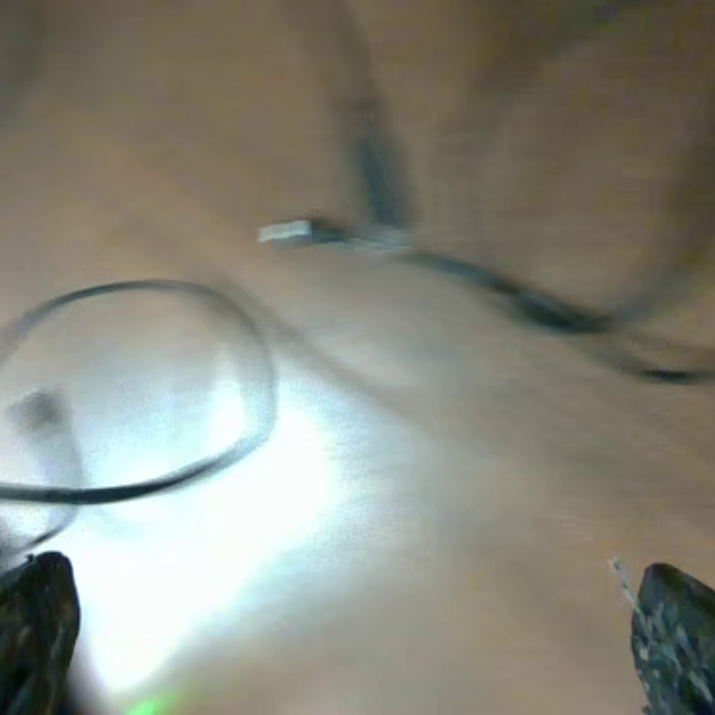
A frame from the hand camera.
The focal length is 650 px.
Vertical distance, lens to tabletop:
21 cm
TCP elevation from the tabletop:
13 cm
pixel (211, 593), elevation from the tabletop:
0 cm
